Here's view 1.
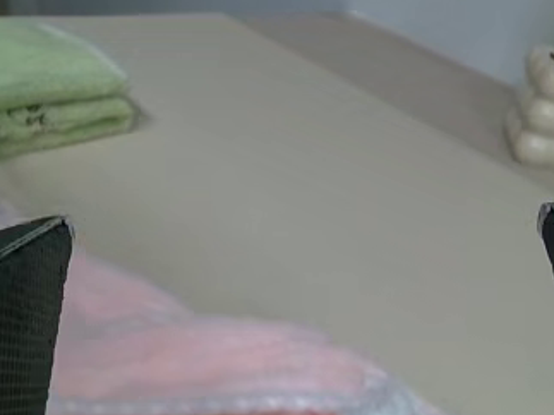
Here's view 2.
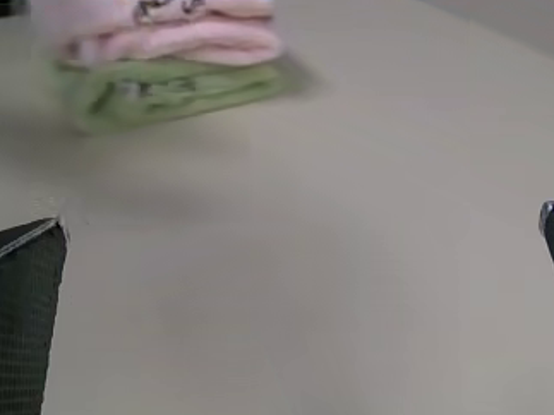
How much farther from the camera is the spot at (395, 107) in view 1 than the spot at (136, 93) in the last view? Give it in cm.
18.7 centimeters
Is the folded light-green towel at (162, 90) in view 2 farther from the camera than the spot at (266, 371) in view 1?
yes
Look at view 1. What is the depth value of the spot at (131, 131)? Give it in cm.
approximately 49.3 centimeters
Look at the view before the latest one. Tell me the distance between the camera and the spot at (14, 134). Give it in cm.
approximately 42.5 centimeters
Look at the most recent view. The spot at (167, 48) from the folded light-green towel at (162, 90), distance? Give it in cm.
approximately 2.9 centimeters
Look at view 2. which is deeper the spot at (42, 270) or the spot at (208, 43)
the spot at (208, 43)
